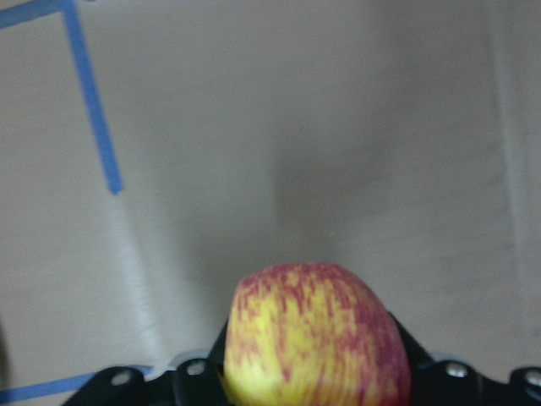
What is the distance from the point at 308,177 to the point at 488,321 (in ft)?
0.461

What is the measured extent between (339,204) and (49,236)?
0.175m

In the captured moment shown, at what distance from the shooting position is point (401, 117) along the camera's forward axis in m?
0.221

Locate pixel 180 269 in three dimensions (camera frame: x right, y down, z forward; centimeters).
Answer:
(-5.7, 4.1, 23.6)

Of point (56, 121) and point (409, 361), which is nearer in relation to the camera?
point (409, 361)

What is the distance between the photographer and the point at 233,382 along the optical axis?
0.107 meters

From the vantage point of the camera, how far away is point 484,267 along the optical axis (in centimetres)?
23.2

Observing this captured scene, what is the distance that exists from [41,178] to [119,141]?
5.2 cm

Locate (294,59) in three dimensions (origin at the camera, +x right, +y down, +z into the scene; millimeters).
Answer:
(11, -79, 218)

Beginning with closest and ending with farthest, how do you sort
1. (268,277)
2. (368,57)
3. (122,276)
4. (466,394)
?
(466,394), (268,277), (368,57), (122,276)

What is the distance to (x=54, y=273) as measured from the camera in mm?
239

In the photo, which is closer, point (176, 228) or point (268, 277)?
point (268, 277)

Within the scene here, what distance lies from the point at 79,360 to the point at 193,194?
13.1cm

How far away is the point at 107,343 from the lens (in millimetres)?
245

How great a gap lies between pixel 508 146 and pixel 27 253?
29.1 centimetres

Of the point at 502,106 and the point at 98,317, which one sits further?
the point at 98,317

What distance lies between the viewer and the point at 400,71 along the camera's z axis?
0.713 ft

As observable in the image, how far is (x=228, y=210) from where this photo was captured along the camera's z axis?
0.757 ft

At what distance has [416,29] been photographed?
8.42 inches

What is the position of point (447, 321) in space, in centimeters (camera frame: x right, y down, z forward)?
(10.5, 7.3, 23.7)

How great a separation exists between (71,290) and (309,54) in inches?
7.88

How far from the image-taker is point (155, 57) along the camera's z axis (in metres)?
0.219

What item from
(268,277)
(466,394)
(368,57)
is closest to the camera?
(466,394)
